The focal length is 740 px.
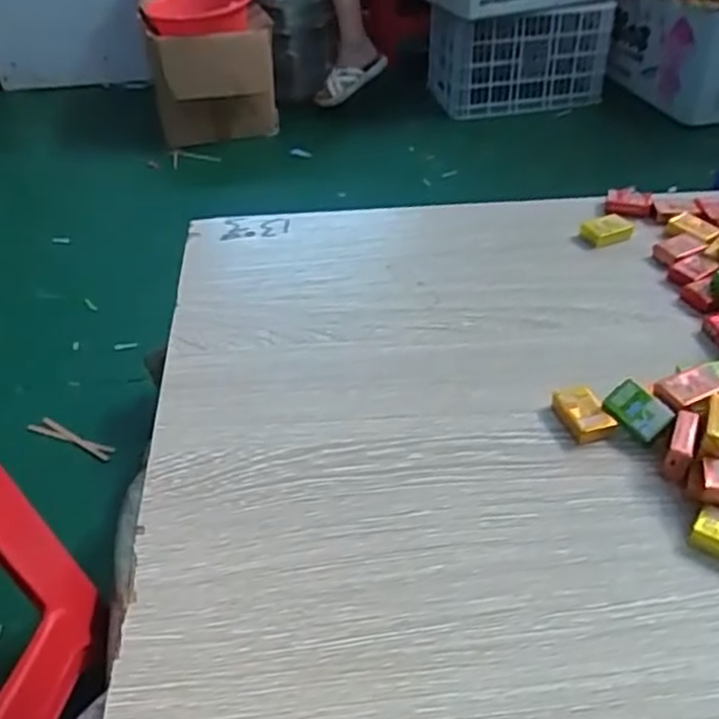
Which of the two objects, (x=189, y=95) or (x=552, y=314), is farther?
(x=189, y=95)

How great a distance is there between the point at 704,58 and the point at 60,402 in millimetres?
1731

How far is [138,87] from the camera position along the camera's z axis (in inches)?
97.64

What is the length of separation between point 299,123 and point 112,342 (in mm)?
996

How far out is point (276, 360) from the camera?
36.6 centimetres

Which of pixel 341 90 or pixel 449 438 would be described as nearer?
pixel 449 438

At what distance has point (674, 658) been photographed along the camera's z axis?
24.2 cm

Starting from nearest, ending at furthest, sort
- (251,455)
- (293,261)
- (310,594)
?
(310,594)
(251,455)
(293,261)

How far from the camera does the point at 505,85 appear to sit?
208.1 cm

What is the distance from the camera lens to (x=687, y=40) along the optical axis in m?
1.893

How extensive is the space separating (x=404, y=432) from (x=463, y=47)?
1890 millimetres

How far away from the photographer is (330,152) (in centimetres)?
218.9

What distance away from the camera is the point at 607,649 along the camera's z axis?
245mm

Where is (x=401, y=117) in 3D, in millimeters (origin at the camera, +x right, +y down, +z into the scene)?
(123, -711, 2177)

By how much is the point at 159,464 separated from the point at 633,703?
0.200 meters

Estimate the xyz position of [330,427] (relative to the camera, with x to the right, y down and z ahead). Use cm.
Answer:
(-1.3, 3.0, 32.8)

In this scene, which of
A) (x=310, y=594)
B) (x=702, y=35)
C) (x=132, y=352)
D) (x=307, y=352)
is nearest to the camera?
(x=310, y=594)

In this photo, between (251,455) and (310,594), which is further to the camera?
(251,455)

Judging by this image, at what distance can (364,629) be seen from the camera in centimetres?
25.3

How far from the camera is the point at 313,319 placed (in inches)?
15.30

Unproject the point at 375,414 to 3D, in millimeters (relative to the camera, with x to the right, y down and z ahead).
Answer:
(7, 25, 334)

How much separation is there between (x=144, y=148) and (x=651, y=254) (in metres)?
1.999

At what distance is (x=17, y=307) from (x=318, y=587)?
155.6cm
